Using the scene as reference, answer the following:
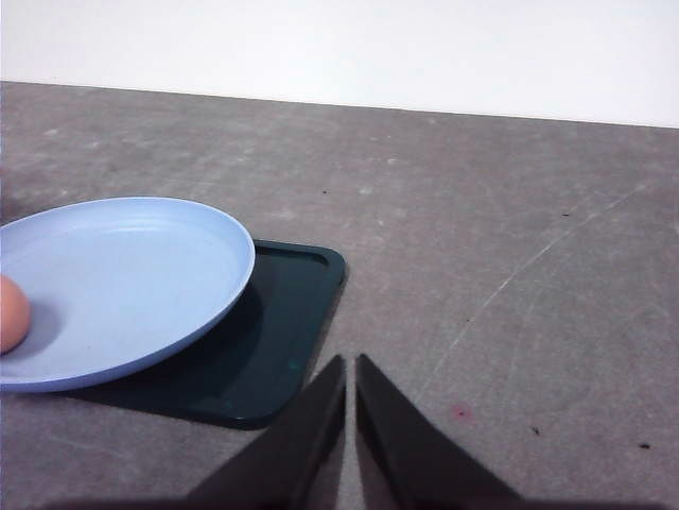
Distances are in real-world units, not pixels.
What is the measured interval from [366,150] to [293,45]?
22.9 cm

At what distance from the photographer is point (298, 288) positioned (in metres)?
0.334

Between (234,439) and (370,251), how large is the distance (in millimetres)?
188

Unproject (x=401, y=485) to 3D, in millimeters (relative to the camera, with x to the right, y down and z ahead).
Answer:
(7, 33, 68)

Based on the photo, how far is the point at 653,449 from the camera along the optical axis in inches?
9.28

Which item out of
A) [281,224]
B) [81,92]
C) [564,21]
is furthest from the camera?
[81,92]

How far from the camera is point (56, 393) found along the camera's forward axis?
0.843ft

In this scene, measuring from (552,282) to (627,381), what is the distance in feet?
0.313

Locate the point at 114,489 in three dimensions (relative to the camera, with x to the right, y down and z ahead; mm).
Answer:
(-104, 105, 215)

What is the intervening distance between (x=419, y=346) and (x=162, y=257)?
19.6 cm

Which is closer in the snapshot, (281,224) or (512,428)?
(512,428)

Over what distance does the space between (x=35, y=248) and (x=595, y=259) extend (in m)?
0.421

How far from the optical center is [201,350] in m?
0.282

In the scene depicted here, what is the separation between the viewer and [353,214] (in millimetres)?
435

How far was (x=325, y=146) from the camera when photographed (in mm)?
572

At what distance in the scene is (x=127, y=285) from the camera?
32.5 centimetres

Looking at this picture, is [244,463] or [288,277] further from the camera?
[288,277]

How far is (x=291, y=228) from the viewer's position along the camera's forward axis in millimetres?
411

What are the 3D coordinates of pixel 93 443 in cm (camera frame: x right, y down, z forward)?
(-12.3, 9.2, 23.3)

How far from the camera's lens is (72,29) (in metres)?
0.725

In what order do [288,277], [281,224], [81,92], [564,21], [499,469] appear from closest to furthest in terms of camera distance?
[499,469] < [288,277] < [281,224] < [564,21] < [81,92]

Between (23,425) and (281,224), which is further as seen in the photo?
(281,224)

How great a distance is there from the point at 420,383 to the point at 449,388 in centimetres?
1.6
